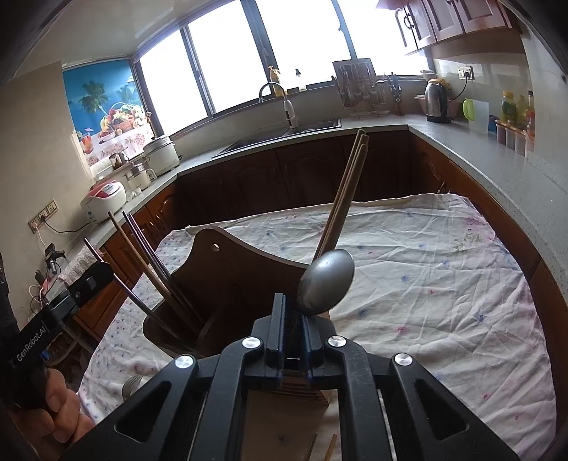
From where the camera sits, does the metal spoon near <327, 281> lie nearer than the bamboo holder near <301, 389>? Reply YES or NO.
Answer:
YES.
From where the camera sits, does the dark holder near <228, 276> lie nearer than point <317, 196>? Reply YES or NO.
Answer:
YES.
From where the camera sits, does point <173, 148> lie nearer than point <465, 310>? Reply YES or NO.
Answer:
NO.
